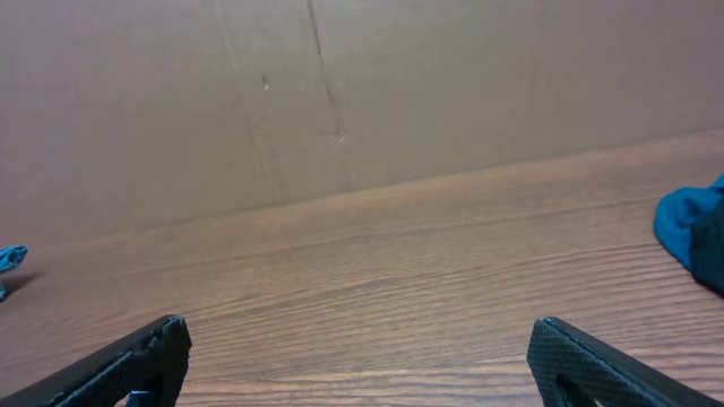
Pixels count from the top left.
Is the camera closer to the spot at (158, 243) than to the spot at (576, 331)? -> No
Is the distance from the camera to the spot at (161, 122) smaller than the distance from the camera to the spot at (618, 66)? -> No
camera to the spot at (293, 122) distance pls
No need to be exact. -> 0.61 meters
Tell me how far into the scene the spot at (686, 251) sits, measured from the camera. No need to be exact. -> 0.33 meters
